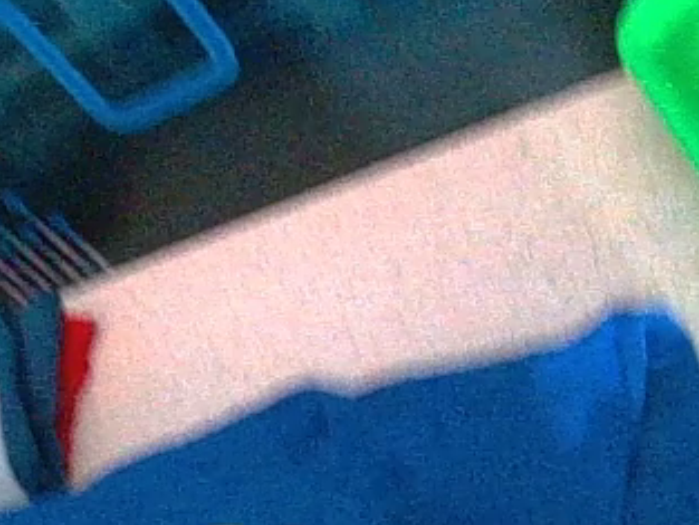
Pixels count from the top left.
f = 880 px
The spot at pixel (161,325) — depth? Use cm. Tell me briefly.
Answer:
75.2 cm from the camera.
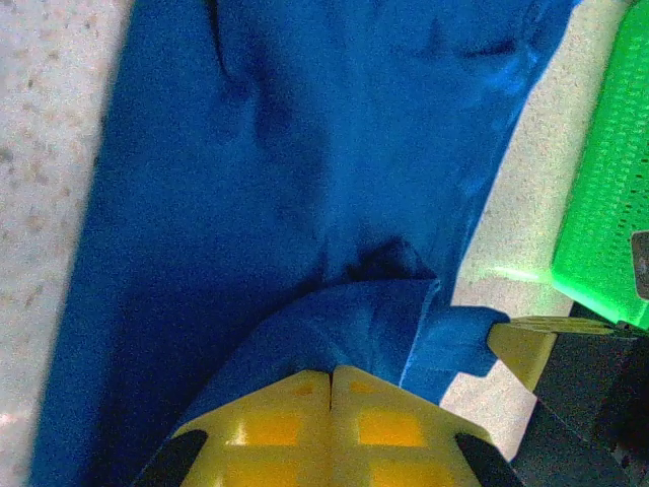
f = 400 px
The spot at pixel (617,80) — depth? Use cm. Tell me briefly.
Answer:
37.9 cm from the camera.
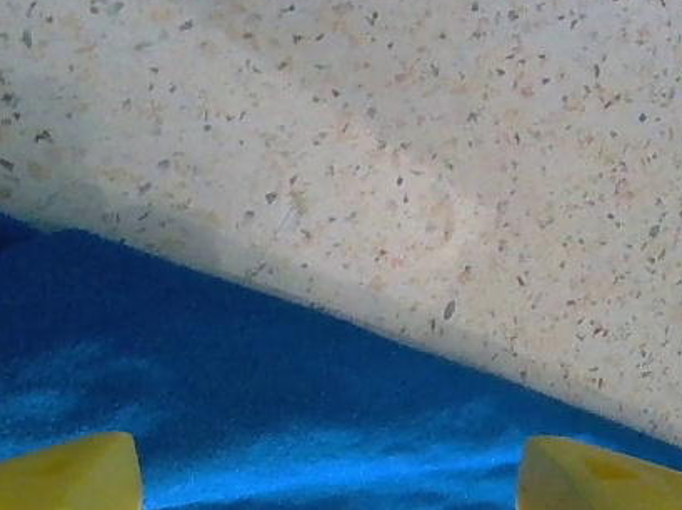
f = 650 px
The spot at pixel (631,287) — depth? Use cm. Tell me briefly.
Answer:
22.1 cm from the camera.
